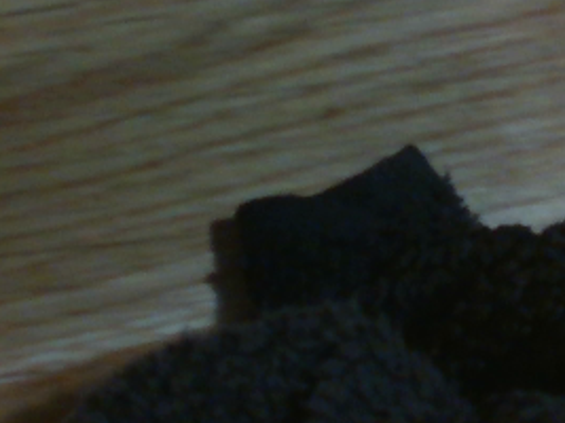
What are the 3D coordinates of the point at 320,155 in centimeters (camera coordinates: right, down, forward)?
(0.6, -0.9, 21.3)

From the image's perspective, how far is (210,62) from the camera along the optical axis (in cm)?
21.4

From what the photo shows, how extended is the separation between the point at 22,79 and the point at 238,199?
4.1cm

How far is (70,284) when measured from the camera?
203 mm

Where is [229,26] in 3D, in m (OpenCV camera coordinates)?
(-0.009, -0.031, 0.216)

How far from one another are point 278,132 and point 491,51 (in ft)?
0.13

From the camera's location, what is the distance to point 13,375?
0.654 feet

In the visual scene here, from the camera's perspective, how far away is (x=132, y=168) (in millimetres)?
208

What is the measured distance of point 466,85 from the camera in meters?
0.22

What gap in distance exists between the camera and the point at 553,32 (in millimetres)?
222

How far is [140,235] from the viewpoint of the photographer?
20.6 centimetres

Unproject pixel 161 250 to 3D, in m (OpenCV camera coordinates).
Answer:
(-0.019, 0.006, 0.206)

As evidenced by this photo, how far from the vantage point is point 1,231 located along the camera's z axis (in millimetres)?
204

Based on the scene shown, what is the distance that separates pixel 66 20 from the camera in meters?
0.21
